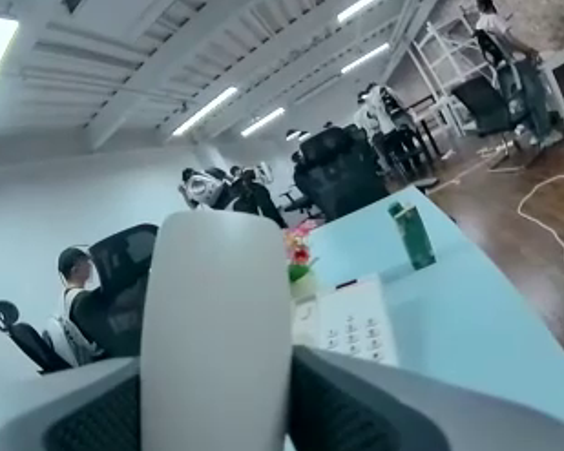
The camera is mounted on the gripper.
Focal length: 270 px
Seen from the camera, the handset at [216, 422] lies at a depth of 73 mm.
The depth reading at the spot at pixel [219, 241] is 92 mm.
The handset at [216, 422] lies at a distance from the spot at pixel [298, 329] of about 383 mm.
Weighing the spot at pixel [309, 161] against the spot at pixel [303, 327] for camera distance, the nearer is the spot at pixel [303, 327].
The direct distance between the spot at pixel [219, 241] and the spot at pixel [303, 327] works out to 382 mm.
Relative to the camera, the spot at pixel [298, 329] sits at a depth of 438 mm.
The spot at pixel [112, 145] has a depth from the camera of 3417 mm.
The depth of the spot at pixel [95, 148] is 3136 mm.
